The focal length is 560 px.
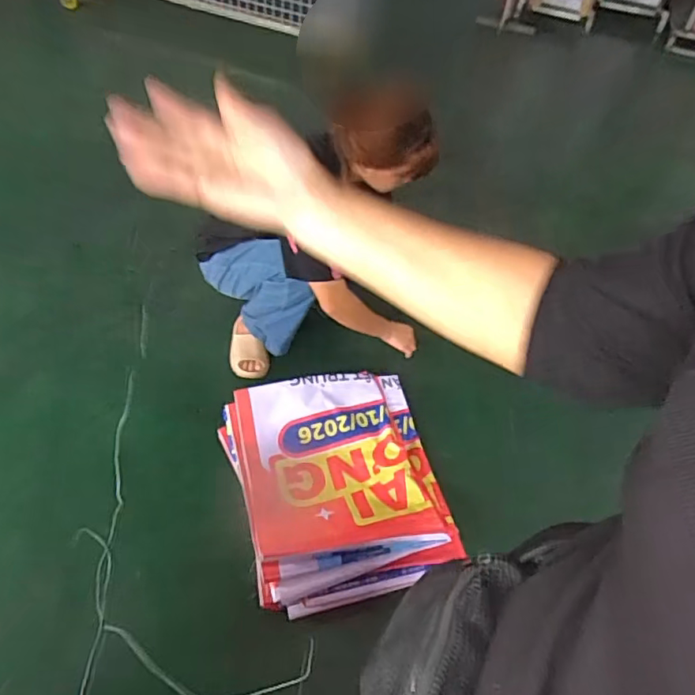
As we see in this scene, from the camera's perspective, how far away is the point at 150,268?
189.6 centimetres

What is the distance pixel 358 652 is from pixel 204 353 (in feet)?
2.768

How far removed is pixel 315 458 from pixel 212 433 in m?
0.287

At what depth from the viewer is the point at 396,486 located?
1.266 metres

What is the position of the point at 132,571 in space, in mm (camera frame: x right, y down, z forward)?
(-447, 465, 1156)

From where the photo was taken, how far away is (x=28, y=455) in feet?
4.230

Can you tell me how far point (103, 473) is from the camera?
134.6 centimetres

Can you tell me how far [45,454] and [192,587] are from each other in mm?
485

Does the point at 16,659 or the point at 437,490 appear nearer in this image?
the point at 16,659

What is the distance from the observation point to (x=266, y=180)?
1.320 feet

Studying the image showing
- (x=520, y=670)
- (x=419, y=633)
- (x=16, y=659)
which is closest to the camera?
(x=520, y=670)

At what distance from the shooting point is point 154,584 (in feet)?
3.756

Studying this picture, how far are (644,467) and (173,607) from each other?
1.116m

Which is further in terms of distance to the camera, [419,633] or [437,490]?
[437,490]

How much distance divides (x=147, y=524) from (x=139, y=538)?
3.5 centimetres

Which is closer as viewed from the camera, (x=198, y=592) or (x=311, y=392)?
(x=198, y=592)

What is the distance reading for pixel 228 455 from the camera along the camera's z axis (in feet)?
4.498

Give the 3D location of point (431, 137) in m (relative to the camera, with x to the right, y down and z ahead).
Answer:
(0.180, -0.449, 1.192)

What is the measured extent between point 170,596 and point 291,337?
693 millimetres

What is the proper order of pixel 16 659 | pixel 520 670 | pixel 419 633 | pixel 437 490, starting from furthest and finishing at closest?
1. pixel 437 490
2. pixel 16 659
3. pixel 419 633
4. pixel 520 670

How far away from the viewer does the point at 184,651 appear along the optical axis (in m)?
1.069

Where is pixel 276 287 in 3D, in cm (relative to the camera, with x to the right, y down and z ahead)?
(-17.3, -14.8, 136.3)

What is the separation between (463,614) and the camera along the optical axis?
38.8 centimetres
